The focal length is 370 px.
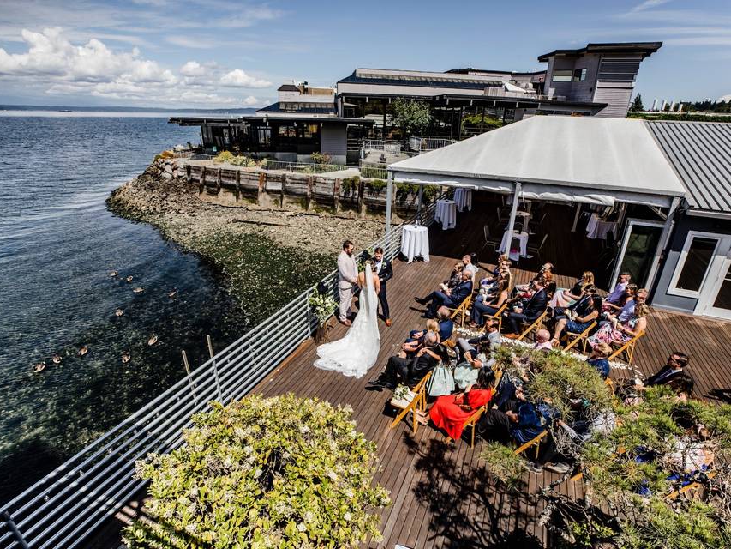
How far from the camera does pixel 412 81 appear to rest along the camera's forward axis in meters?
38.4

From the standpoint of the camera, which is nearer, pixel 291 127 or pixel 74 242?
pixel 74 242

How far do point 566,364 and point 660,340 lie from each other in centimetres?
708

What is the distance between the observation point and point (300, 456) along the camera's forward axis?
3.20m

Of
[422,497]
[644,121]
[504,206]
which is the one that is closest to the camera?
[422,497]

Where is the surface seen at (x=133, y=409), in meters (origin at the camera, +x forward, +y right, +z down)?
(10.60, -6.41, 3.73)

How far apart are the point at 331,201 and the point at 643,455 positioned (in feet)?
81.2

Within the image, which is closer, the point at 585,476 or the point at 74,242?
the point at 585,476

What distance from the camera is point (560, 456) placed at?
540cm

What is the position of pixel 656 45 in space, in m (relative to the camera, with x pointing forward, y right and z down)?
(28.36, 22.72, -17.86)

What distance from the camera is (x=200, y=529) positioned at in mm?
2947

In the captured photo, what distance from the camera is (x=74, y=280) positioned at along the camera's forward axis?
19.5 m

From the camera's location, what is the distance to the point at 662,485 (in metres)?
2.44

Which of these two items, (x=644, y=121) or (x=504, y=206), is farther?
(x=504, y=206)

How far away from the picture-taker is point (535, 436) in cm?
516

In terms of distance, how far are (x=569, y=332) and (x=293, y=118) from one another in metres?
28.1

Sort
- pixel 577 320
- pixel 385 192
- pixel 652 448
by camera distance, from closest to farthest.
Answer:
pixel 652 448, pixel 577 320, pixel 385 192

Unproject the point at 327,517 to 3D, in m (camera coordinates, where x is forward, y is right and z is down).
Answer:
(3.04, -0.30, 1.97)

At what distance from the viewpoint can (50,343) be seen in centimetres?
1393

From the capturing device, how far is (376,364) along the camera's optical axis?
773cm

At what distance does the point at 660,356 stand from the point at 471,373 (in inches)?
204

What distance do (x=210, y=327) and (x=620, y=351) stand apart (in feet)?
43.3

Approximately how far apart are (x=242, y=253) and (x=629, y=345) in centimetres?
1911
